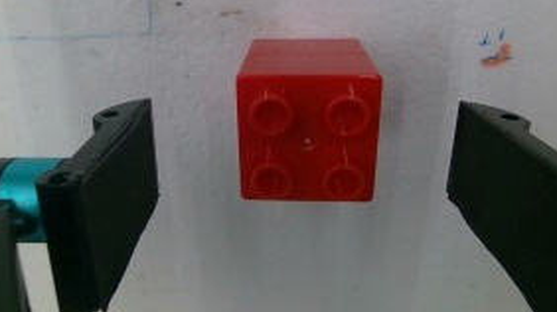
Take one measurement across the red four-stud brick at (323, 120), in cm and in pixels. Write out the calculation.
Actual size ≈ 3.0 cm
Edges: (238, 120), (380, 120)
Size in the image = 380 − 238 = 142 px
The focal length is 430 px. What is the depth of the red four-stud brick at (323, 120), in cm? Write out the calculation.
Distance = focal length × actual size ÷ size in the image = 430 × 3.0 ÷ 142 = 9.1 cm
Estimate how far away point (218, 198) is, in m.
0.148
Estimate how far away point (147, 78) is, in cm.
13.5
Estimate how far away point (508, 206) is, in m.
0.080
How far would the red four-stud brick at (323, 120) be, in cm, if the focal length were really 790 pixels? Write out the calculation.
Distance = focal length × actual size ÷ size in the image = 790 × 3.0 ÷ 142 = 16.7 cm
